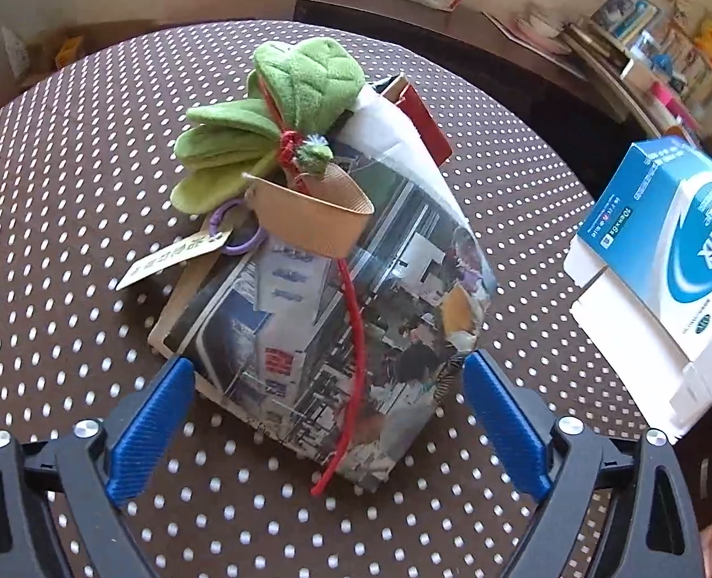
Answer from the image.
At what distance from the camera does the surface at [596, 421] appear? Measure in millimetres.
~186 millimetres
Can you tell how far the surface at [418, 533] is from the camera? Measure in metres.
~0.129 metres
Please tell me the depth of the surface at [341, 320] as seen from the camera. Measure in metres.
~0.123 metres
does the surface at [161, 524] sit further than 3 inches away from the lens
yes
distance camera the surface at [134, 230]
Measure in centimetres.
~15.2 centimetres
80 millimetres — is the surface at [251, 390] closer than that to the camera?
no
